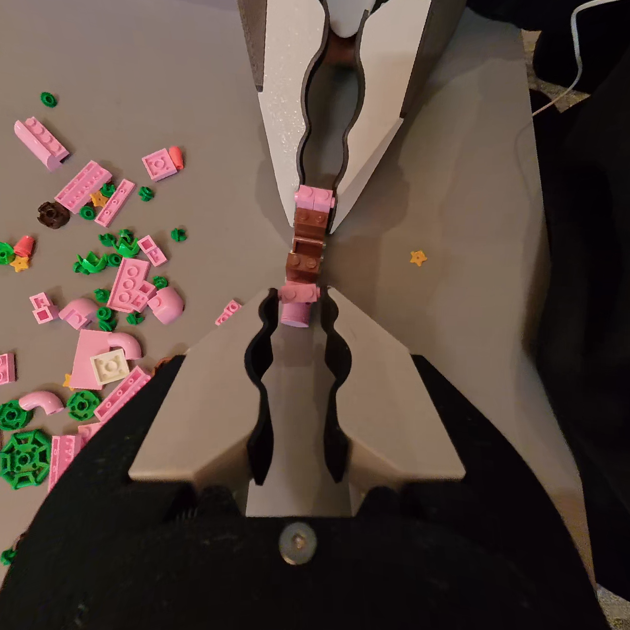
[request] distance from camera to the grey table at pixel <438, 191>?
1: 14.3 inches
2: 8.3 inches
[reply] 2
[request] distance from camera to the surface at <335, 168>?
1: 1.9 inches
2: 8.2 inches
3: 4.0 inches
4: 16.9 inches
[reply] 2
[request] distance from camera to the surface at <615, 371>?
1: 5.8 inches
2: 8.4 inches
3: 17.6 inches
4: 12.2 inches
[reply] 1
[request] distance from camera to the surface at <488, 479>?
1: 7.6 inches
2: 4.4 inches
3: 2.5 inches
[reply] 3
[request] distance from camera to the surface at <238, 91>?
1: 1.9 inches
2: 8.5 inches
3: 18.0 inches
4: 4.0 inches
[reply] 2
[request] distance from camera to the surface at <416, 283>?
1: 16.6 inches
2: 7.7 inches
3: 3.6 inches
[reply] 2
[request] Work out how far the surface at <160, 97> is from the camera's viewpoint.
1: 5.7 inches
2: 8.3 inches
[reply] 2
